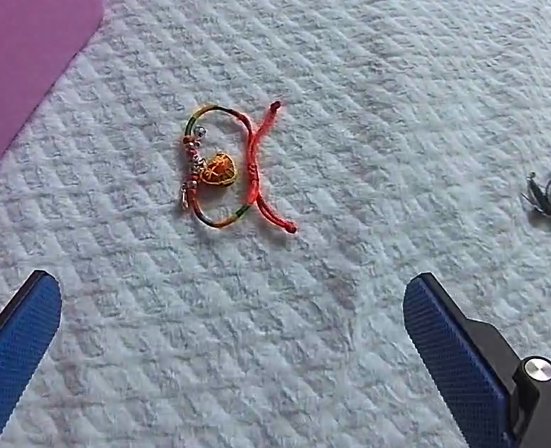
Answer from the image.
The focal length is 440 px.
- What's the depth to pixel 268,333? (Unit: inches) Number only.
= 8.4
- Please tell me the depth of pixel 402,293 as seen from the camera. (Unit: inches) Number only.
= 8.9
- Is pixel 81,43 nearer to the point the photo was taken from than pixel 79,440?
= No
